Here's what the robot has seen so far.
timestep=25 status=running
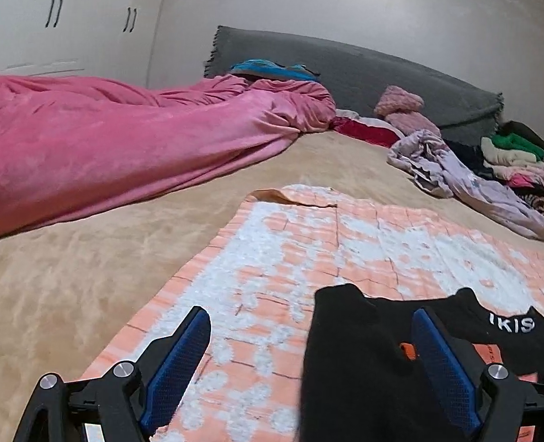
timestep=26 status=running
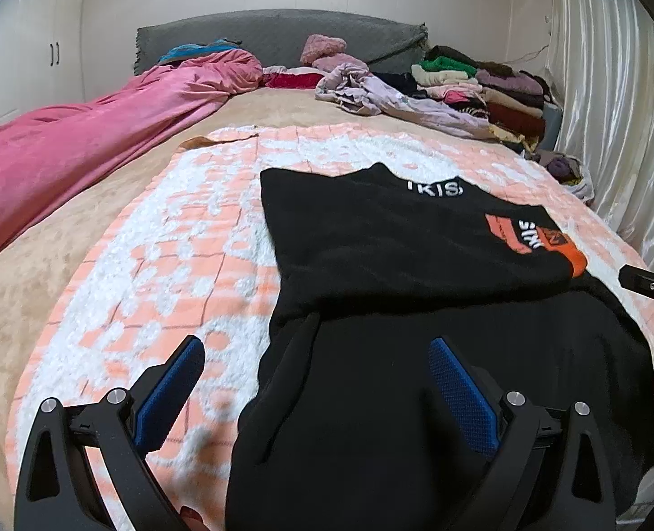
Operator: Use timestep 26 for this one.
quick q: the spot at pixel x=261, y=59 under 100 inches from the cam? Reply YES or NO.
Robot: YES
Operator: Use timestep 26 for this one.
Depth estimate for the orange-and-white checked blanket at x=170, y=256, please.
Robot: approximately 8.4 inches
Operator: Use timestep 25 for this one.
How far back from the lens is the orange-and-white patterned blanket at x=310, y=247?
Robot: approximately 14.8 inches
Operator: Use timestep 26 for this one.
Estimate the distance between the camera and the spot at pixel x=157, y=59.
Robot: approximately 51.1 inches
